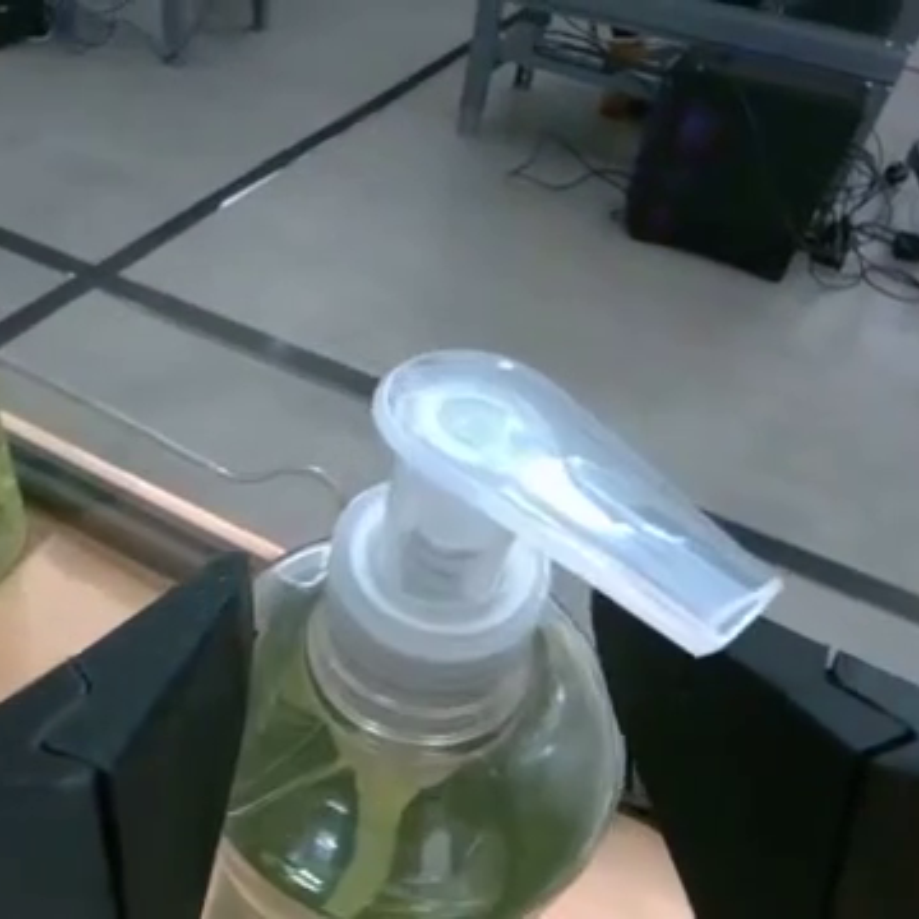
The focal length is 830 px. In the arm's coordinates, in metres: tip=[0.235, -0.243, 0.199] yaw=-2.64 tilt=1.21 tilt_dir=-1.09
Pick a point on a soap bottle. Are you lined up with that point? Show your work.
Soap bottle: pixel (427, 782)
Where the gripper would land if lowered vertically: (444, 598)
Gap right in the picture ≈ -0.002 m
Gap up in the picture ≈ -0.021 m
Picture right, in the arm's axes = (cos(yaw), sin(yaw)) = (cos(-2.64), sin(-2.64)) = (-0.877, -0.481)
Picture up, in the arm's axes = (-sin(yaw), cos(yaw)) = (0.481, -0.877)
Move = gap right × picture right + gap up × picture up = -0.002 × (-0.877, -0.481) + (-0.021) × (0.481, -0.877) = (-0.008, 0.019) m
New position = tip + move = (0.235, -0.243) + (-0.008, 0.019) = (0.227, -0.224) m
Length of the move = √((-0.008)² + 0.019²) = 0.021 m
Lined up (within 0.02 m)? 0.021 ≥ 0.02, so no
